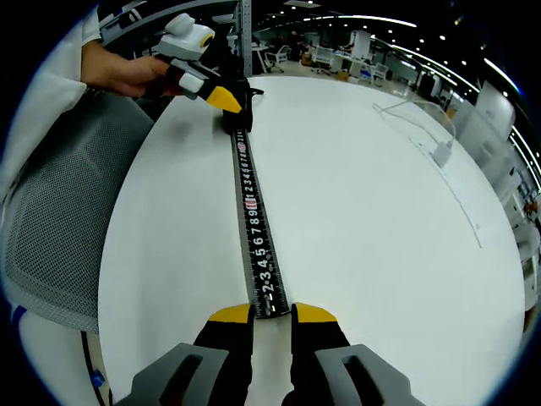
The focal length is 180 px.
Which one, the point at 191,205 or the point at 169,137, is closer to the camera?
the point at 191,205

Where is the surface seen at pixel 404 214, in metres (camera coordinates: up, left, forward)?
(0.001, -0.156, 0.171)

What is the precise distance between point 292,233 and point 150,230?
0.145 meters

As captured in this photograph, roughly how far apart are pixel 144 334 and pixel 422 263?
283 mm

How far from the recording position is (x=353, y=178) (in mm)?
196

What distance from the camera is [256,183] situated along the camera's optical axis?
189 mm

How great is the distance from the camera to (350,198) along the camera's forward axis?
0.591ft

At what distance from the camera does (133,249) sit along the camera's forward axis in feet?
0.471

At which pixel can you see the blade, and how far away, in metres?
[255, 241], 0.149 metres

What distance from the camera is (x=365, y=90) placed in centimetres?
41.6

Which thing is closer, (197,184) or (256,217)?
(256,217)

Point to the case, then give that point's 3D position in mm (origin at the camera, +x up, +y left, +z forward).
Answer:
[243,120], at (144, 44, 244)

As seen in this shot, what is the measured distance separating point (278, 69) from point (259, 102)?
11.913ft

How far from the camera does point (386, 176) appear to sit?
0.202 metres

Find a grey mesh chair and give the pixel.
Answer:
(63, 212)

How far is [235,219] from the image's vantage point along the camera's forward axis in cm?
16.5

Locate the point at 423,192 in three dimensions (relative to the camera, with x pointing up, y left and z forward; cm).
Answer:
(3.3, -21.8, 19.1)

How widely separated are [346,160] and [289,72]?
360.3 centimetres

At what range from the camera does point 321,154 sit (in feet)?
0.711
